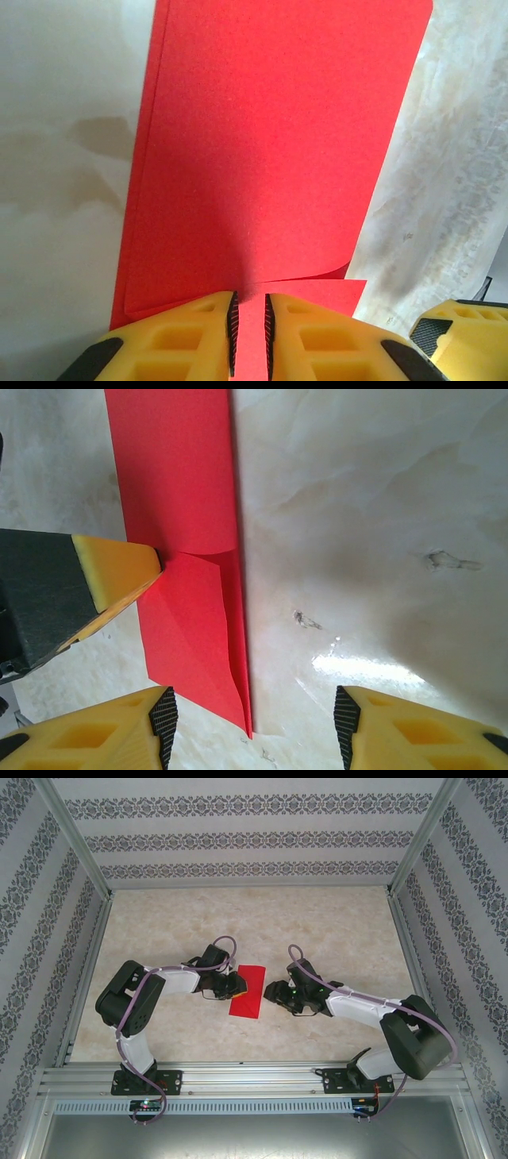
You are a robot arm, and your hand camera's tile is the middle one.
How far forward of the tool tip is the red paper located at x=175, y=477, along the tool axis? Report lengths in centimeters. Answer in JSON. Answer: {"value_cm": 8.9}
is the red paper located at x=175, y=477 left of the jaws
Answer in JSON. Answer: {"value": true}
